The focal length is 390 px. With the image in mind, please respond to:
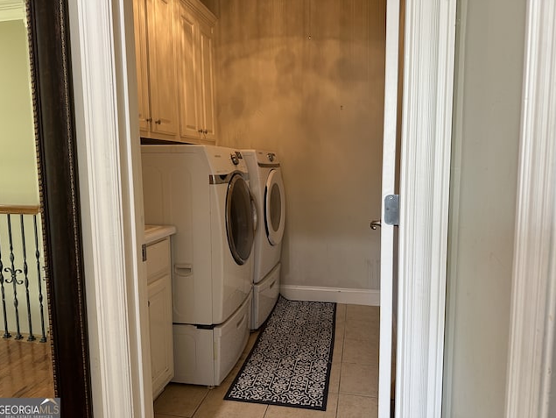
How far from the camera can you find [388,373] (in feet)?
3.78

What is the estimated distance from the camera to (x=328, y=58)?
3.32 metres

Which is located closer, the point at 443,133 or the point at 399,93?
the point at 443,133

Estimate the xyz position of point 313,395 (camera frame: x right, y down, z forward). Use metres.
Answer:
(0.19, 1.00, 2.11)

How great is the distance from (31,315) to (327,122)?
8.78 feet

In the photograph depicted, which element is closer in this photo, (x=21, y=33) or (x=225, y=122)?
(x=21, y=33)

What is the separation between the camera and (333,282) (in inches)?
139

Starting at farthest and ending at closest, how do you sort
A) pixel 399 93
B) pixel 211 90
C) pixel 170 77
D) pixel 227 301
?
1. pixel 211 90
2. pixel 170 77
3. pixel 227 301
4. pixel 399 93

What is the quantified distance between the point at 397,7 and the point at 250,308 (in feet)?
7.36

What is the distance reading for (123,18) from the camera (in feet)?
3.60

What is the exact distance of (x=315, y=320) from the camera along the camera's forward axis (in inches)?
123

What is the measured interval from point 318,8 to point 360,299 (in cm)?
251

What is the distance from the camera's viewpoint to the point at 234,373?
7.69ft

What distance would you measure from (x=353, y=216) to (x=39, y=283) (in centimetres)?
261

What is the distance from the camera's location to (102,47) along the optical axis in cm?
107

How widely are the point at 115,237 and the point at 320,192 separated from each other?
98.7 inches

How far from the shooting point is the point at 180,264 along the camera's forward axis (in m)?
2.13

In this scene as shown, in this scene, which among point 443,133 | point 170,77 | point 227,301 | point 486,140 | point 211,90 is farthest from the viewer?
point 211,90

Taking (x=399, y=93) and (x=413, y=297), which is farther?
(x=399, y=93)

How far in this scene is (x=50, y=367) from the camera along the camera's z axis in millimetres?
1234

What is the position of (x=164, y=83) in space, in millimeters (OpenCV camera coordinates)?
(-738, -812, 2545)

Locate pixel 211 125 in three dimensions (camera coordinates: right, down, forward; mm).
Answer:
(-577, -721, 3401)

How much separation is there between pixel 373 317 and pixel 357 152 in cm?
137
